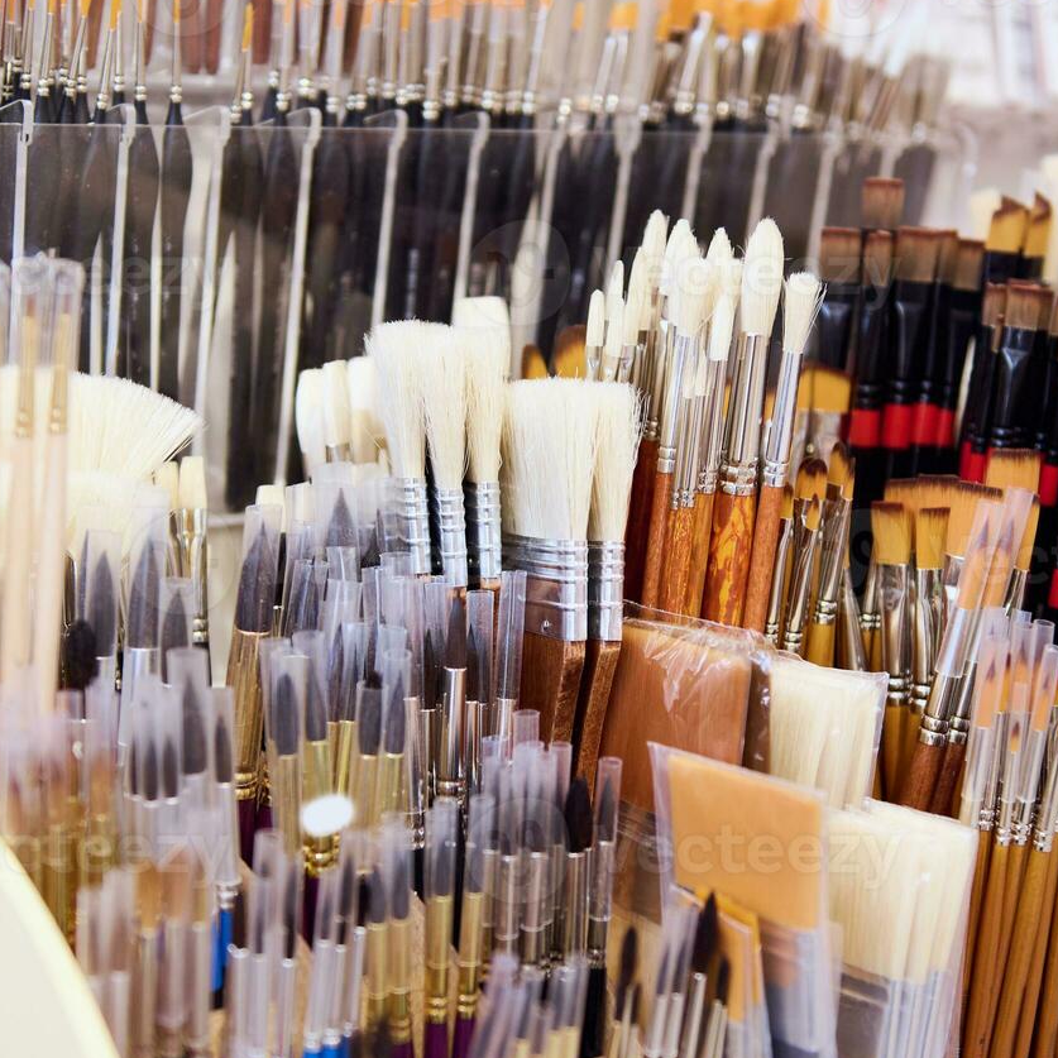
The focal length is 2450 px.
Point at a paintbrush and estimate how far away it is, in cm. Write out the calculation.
Position in the image: (608, 559)
Opposite edges: (589, 779), (620, 383)
Size in pixels = sqrt((620 - 589)^2 + (779 - 383)^2) = 397 px
Physical size: about 13.9 cm
Depth = focal length * physical size / size in pixels = 2450 * 13.9 / 397 = 85.8 cm
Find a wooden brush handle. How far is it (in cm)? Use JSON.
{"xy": [1015, 973], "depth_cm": 87.9}
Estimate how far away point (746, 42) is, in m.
1.10
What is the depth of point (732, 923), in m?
0.78
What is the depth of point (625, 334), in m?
0.90
